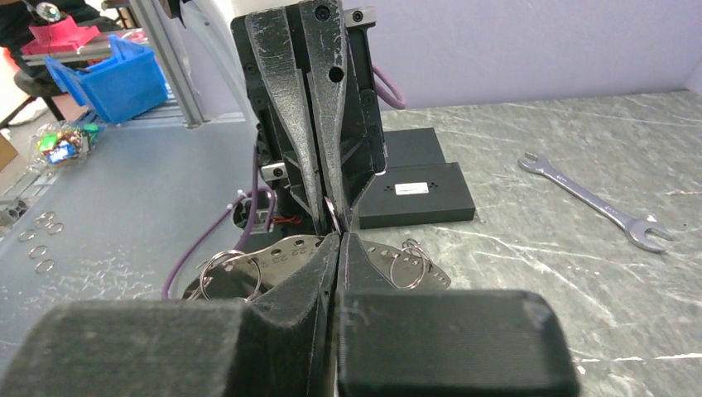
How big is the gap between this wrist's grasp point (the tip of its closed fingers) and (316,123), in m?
0.06

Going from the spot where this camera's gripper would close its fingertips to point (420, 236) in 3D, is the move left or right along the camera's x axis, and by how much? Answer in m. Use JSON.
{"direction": "right", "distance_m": 0.091}

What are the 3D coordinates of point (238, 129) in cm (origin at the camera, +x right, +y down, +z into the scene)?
(-23.4, -13.3, 70.8)

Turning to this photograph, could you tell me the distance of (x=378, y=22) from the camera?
24.74 inches

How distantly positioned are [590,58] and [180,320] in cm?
84.9

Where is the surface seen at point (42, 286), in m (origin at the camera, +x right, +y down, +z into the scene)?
(-0.414, 0.118, 0.467)

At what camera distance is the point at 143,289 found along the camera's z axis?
452 mm

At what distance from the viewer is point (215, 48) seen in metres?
0.44

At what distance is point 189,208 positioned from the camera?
555 millimetres

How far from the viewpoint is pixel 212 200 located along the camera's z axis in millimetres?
563

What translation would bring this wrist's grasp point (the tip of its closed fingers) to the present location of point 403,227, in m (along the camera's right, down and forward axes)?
(0.070, 0.023, 0.352)

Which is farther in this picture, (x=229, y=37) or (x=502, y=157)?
(x=502, y=157)

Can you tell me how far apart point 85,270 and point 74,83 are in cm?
46.7

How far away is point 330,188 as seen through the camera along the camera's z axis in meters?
0.15

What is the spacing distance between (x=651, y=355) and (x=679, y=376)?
0.02 metres

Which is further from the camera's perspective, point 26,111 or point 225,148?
point 26,111

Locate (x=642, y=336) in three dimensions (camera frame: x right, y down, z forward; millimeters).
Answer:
(297, 145, 370)

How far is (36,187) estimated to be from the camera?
61.9 centimetres

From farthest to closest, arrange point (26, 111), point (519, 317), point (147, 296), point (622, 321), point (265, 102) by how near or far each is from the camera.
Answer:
point (26, 111) > point (147, 296) > point (622, 321) > point (265, 102) > point (519, 317)

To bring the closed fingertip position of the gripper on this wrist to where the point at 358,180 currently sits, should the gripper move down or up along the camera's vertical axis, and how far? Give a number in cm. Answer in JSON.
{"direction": "up", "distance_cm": 2.8}

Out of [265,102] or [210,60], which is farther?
[210,60]

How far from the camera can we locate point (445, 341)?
31 millimetres

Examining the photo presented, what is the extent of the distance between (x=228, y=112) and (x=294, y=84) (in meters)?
0.64

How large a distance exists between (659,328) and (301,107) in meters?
0.44

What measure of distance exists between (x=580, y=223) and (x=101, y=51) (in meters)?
1.26

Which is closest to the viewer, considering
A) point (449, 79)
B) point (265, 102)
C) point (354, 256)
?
point (354, 256)

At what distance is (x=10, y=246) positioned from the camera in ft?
1.72
